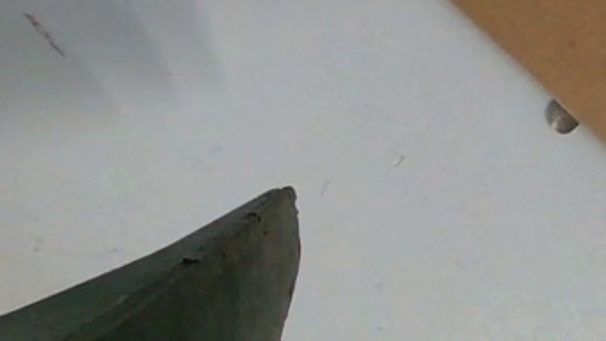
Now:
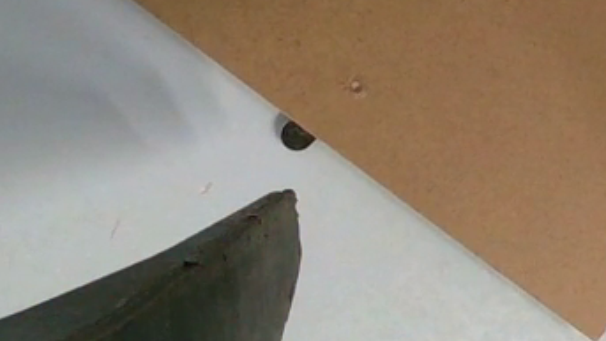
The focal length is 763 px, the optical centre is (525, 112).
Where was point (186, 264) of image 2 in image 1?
on the gripper
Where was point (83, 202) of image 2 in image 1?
[303, 164]
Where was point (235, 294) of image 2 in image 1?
on the gripper
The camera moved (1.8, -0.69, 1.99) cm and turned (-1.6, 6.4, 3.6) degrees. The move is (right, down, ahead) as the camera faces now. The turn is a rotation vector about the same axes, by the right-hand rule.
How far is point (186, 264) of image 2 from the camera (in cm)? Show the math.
Match in image 1: it moves with the camera, so can't triangulate
Estimated depth ~ 10.3 cm
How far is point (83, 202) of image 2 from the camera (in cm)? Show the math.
Match in image 1: (303, 164)
Lens distortion: small
With the camera's turn undone = (303, 164) rotated by (1.6, -6.4, -3.6) degrees = (211, 161)
Disparity in x = 211 - 83 = 128 px
Pixels from centre = 211 - 525 = -314 px
Depth = (focal length * move right - pixels from centre * move ahead) / disparity = (763 * 1.8 - (-314) * 1.99) / 128 = (1373.4 - (-624.86)) / 128 = 1998.26 / 128 = 15.6 cm
